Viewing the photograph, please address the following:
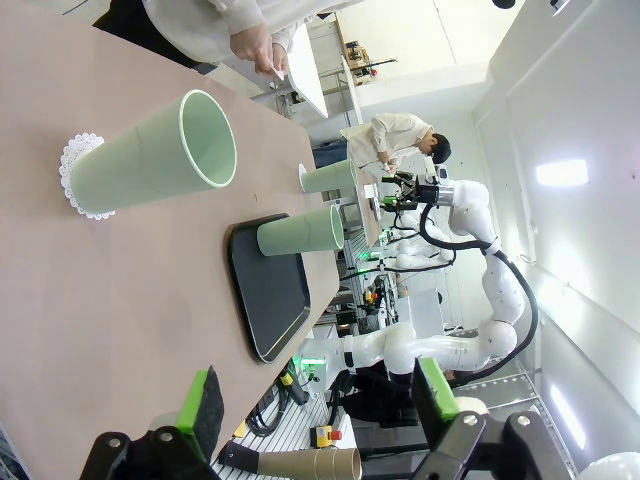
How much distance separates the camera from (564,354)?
10.006 feet

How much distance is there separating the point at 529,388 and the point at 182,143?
4.689 m

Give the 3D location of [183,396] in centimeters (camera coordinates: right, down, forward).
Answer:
(-17.2, 19.5, 41.6)

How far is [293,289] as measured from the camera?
851 millimetres

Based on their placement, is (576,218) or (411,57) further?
(411,57)

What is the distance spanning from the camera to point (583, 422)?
8.379 feet

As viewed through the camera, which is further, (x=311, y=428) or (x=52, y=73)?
(x=311, y=428)

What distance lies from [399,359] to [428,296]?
1.826m

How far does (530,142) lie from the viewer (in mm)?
3306

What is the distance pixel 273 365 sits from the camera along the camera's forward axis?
0.680 metres

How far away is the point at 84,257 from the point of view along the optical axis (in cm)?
31.5

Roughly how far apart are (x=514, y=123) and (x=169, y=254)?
13.803 feet

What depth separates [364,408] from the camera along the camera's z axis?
2808mm

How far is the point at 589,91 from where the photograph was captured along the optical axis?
6.620 ft

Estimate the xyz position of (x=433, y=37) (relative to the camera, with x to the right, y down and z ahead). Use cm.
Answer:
(156.7, -279.4, 419.8)

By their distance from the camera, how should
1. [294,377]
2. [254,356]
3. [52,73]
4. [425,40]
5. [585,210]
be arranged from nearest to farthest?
[52,73]
[254,356]
[294,377]
[585,210]
[425,40]

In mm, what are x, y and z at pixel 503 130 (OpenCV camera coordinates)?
(2306, -1409, 3957)

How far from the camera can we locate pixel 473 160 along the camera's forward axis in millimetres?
4846

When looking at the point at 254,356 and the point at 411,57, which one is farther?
the point at 411,57

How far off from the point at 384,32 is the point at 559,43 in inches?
106.90

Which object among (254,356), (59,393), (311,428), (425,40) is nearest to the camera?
(59,393)

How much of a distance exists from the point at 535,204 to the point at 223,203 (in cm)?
385.8

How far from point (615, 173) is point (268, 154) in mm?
2544
